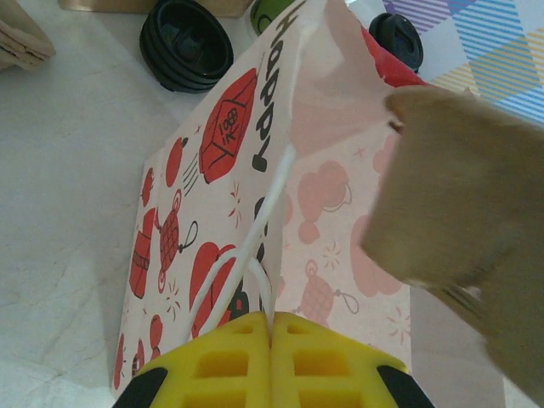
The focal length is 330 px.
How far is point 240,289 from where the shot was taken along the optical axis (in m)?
0.109

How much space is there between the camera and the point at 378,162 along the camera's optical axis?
218mm

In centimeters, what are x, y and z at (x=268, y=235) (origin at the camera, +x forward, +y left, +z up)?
(9.5, 0.0, -0.9)

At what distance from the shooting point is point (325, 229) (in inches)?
9.66

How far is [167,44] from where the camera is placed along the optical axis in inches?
11.96

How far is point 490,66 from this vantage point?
0.592 m

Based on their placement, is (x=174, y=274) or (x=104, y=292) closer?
(x=174, y=274)

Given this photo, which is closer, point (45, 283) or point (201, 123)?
point (201, 123)

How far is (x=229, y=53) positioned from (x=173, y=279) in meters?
0.269

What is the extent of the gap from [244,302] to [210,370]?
0.034m

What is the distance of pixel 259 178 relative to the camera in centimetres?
11.0

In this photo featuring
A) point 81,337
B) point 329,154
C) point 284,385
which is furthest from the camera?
point 81,337

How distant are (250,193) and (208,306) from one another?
1.93 inches

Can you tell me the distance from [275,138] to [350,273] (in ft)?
0.511

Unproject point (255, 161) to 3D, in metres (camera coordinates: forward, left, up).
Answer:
(0.115, 0.004, 0.015)

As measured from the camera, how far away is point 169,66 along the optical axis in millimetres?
312

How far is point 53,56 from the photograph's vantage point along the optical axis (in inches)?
11.66

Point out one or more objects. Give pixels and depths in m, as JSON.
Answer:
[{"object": "round black plastic lid", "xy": [397, 38], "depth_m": 0.398}]
